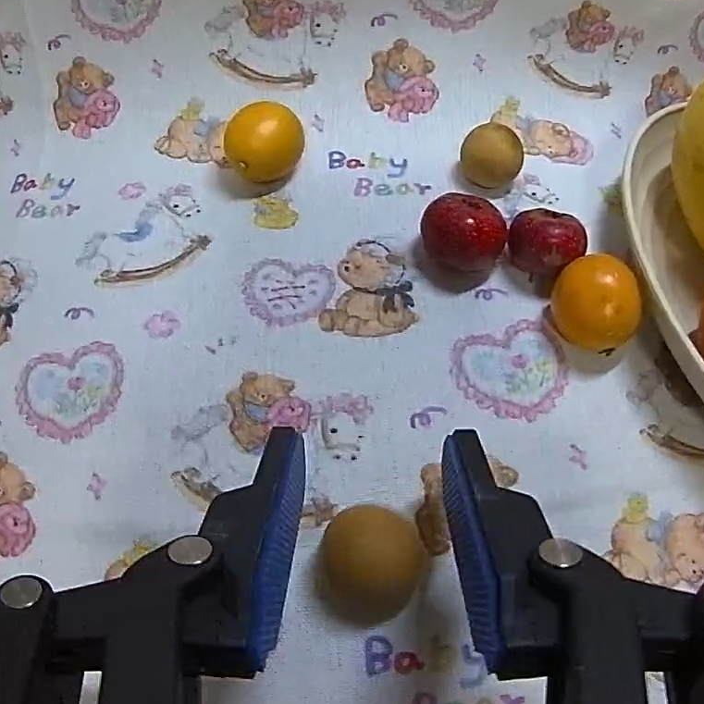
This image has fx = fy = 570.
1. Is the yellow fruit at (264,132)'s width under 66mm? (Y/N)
Y
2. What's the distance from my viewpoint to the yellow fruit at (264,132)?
I'd estimate 188mm.
